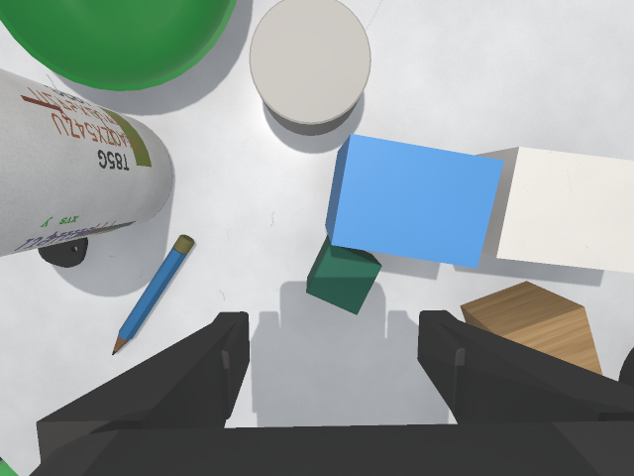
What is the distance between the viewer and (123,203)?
0.494 feet

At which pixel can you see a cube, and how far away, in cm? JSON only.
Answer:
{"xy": [343, 276], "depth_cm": 17.8}

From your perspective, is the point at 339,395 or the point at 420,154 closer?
the point at 420,154

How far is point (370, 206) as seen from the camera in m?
0.134

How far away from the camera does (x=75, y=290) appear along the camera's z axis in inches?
8.22

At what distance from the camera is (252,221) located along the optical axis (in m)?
0.203

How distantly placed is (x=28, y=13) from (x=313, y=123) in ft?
0.518

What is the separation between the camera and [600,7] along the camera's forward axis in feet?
0.613

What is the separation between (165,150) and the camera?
0.626ft

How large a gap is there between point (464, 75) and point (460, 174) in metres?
0.095

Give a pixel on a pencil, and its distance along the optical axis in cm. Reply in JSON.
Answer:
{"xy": [154, 291], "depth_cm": 20.0}

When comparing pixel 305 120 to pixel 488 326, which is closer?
pixel 305 120

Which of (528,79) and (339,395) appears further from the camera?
(339,395)

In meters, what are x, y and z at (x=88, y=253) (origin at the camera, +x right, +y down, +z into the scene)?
(-0.143, 0.010, 0.205)

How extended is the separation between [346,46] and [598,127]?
16.5cm

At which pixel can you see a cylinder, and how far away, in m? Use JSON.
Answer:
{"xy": [310, 63], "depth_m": 0.153}

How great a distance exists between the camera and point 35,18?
0.554ft

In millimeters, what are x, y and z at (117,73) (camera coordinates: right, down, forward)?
(-106, -87, 174)

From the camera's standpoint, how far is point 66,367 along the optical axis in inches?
8.54

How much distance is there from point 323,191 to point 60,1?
175mm

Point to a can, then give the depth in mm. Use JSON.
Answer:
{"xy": [72, 168], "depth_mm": 113}

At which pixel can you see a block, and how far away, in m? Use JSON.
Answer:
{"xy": [411, 200], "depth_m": 0.134}
